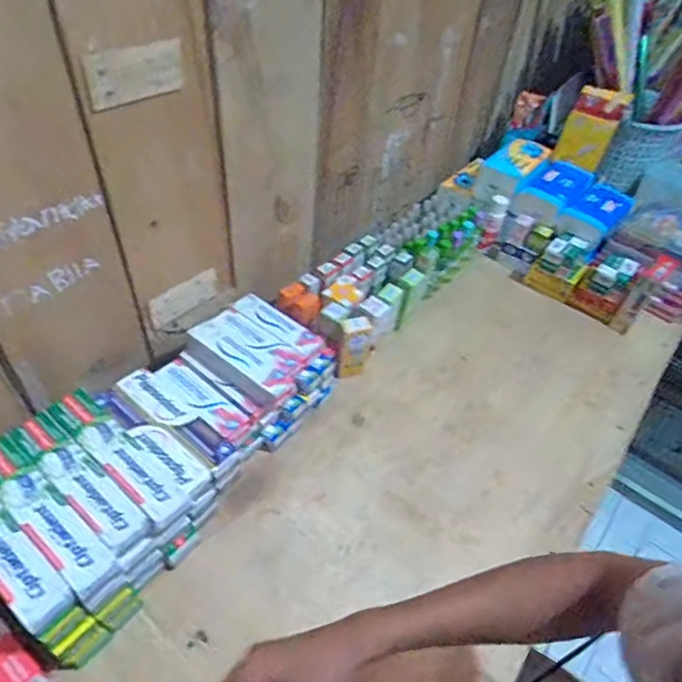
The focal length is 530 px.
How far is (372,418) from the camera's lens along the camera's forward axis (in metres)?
0.862

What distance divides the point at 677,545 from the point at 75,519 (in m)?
1.727

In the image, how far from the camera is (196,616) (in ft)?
2.105

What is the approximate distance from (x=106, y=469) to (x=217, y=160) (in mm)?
443

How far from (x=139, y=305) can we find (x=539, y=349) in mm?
746

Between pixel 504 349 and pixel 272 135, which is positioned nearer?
pixel 272 135

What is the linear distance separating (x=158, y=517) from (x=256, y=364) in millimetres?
263

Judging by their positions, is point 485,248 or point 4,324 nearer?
point 4,324

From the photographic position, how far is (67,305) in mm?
704

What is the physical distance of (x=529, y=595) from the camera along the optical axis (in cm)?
47.0

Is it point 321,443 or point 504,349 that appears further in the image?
point 504,349

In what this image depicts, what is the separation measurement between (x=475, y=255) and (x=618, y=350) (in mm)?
348

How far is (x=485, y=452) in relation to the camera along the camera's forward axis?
850mm

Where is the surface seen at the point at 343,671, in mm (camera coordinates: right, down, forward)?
(2, 282, 450)

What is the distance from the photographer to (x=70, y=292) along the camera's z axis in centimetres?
69.8

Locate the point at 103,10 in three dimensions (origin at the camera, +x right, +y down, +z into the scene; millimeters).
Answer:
(-245, -342, 546)

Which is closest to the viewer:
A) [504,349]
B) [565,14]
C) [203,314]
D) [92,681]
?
[92,681]

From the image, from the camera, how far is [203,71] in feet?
2.189

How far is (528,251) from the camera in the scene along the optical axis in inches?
44.89

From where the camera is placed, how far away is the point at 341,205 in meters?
1.062

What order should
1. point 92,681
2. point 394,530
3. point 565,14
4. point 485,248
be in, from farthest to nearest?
point 565,14
point 485,248
point 394,530
point 92,681

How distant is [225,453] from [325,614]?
0.770 ft

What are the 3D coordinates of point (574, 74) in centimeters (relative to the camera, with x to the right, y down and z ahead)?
(69.7, -79.3, 157.6)
